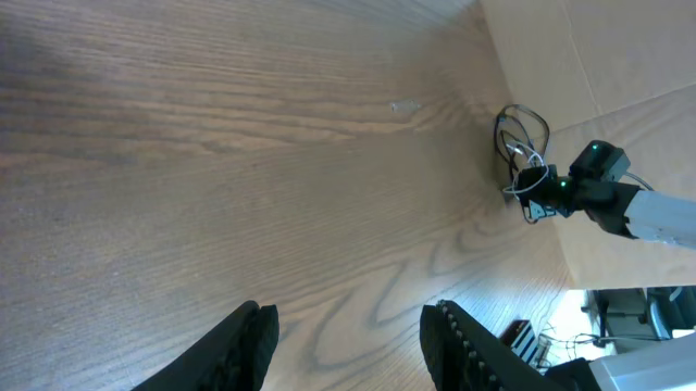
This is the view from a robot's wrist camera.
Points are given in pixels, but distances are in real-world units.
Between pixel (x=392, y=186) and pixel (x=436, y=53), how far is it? 0.346 m
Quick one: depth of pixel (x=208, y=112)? 0.340 m
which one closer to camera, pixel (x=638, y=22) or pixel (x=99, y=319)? pixel (x=99, y=319)
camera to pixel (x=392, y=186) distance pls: 0.504 m
